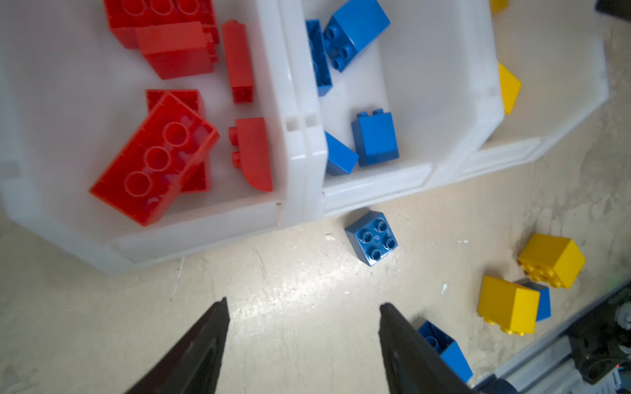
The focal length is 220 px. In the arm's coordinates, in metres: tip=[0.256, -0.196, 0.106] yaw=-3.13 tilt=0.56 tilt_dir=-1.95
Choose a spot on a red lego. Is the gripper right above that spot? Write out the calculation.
Red lego: pixel (139, 185)
Where the gripper would land: (276, 260)
Gap right in the picture: about -0.081 m
Gap up in the picture: about 0.055 m
Picture right, in the arm's axes = (cos(yaw), sin(yaw)) = (cos(-3.13), sin(-3.13)) = (-1.000, -0.012)
Picture up, in the arm's axes = (-sin(yaw), cos(yaw)) = (0.012, -1.000)
Move = gap right * picture right + gap up * picture up = -0.081 * (-1.000, -0.012) + 0.055 * (0.012, -1.000) = (0.082, -0.054) m
Target = tip + move = (0.256, -0.196) + (0.082, -0.054) = (0.338, -0.250) m
Distance to move = sqrt(0.082^2 + (-0.054)^2) = 0.098 m
Lined up (within 0.02 m)? 0.098 >= 0.02, so no
